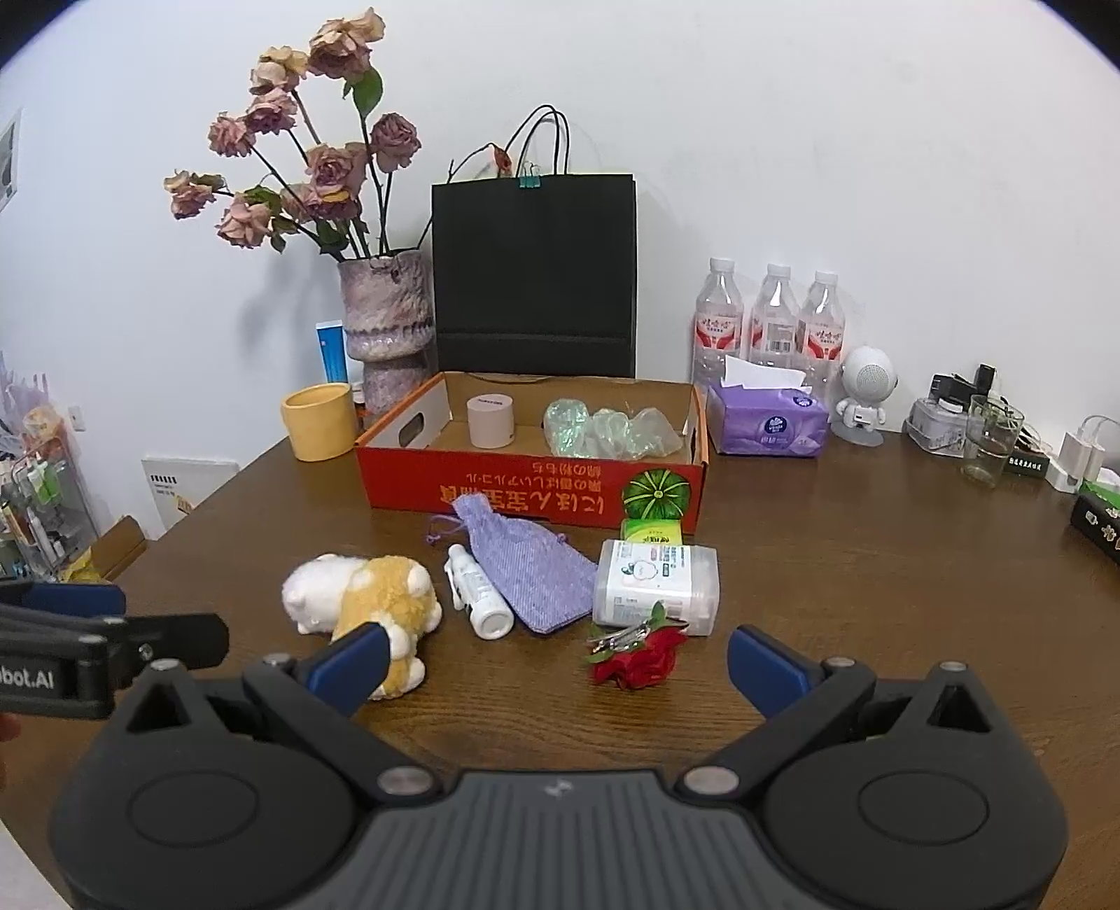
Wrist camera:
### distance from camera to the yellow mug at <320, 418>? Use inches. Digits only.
23.0

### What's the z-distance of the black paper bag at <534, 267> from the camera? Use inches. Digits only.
22.4

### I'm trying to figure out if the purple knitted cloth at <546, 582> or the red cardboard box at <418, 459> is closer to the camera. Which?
purple knitted cloth

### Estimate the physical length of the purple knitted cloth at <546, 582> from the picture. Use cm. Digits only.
11.8

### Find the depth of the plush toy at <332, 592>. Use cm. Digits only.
32.0

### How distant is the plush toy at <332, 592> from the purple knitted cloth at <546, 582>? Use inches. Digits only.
5.8

